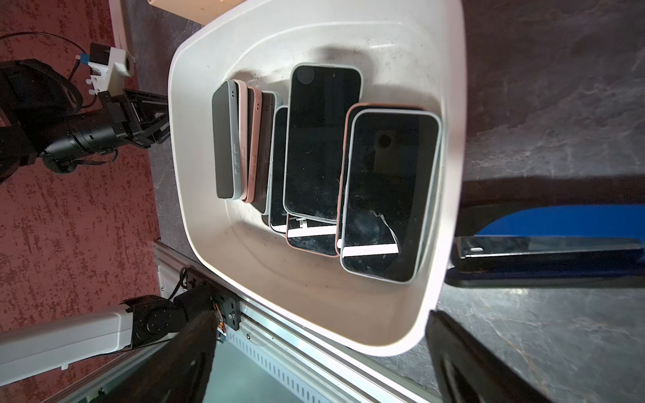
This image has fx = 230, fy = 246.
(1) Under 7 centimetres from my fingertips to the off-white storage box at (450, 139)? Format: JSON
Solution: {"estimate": false}
